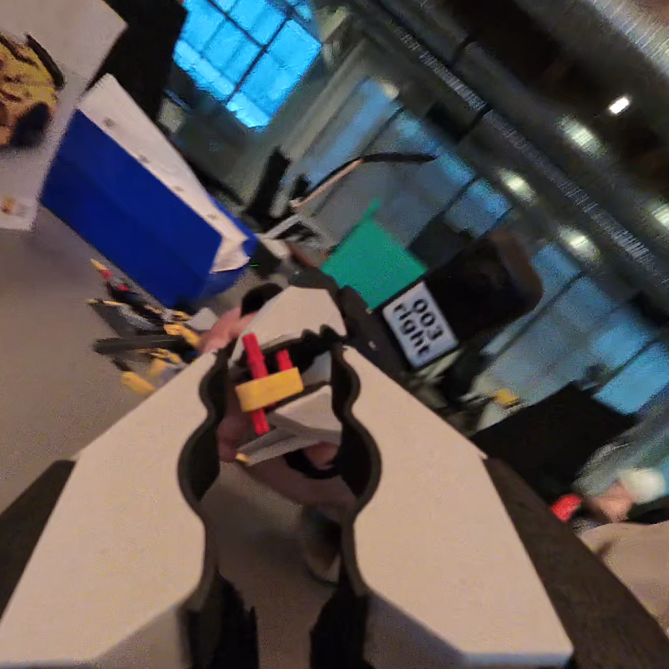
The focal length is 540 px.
Prompt: Find the distance between pixel (505, 82) and the camera. [centimeters] Answer in JSON.
Response: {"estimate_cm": 518}

Prompt: Check whether the distance from the camera to pixel (126, 297) exceeds 100 cm. Answer in JSON.
Response: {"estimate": false}

Prompt: What's the as-the-crow-flies distance from pixel (632, 178) to pixel (126, 297) in centimeters? Answer in JSON.
Response: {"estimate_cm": 548}

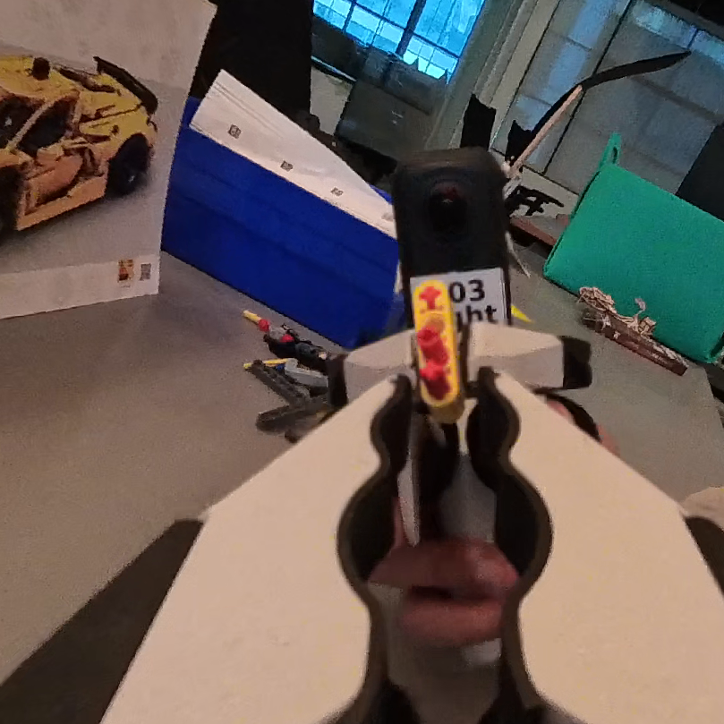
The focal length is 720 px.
Prompt: Find the distance between pixel (702, 216) and the camera. [centimeters] Answer in JSON.
Response: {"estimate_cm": 137}

Prompt: Check whether the distance from the camera to pixel (199, 631) exceeds 20 cm. Answer in JSON.
Response: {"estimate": false}

Prompt: What's the as-the-crow-flies distance from pixel (114, 698) to pixel (123, 471) in centimeters? Answer in JSON.
Response: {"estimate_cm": 28}

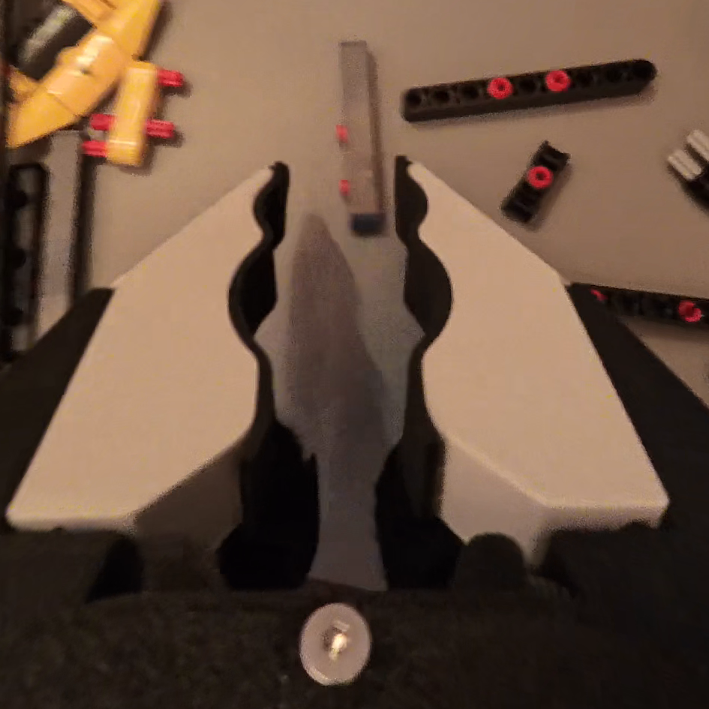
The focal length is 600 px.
Prompt: Find the distance between pixel (681, 435) and the camera. [centimeters] Answer in JSON.
Response: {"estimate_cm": 8}

Prompt: Check whether the distance from the camera to pixel (509, 674) exceeds 2.5 cm. Answer in JSON.
Response: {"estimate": true}

Prompt: What's the as-the-crow-flies distance from pixel (151, 472) to pixel (556, 591) in centimeters? Answer in JSON.
Response: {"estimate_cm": 5}

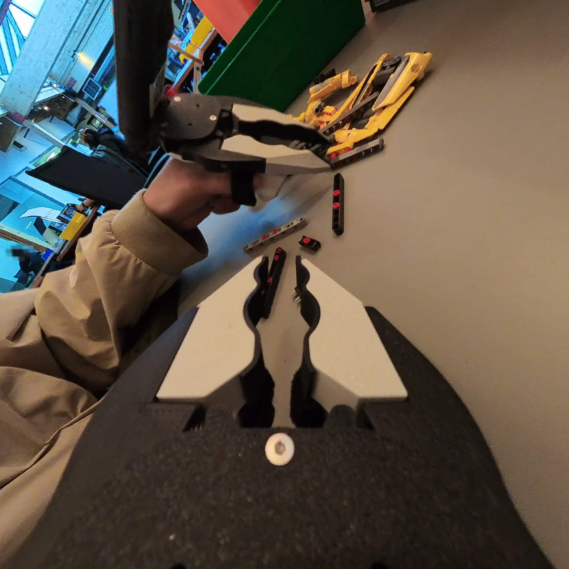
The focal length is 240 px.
Prompt: Find the distance between pixel (262, 168) and the camera. [centimeters] Answer in JSON.
Response: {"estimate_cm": 22}

Prompt: Check whether the distance from the camera to pixel (44, 155) exceeds 300 cm. Answer in JSON.
Response: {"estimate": true}

Prompt: What's the as-the-crow-flies distance from pixel (556, 292) to pixel (262, 168) in centimeters? Answer in JSON.
Response: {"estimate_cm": 21}

